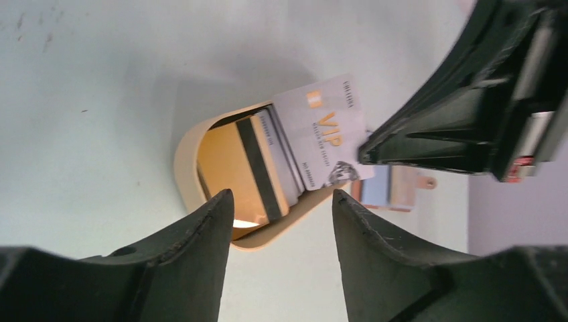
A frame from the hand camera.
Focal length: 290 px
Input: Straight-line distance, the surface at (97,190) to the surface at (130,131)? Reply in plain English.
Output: It comes to 0.044 m.
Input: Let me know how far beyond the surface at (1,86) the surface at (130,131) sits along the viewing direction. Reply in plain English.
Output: Around 0.042 m, I think.
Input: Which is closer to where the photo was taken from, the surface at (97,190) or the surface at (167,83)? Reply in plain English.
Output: Closer: the surface at (97,190)
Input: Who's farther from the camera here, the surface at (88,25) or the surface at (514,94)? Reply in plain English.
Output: The surface at (88,25) is farther.
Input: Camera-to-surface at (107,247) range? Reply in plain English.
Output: About 0.183 m from the camera.
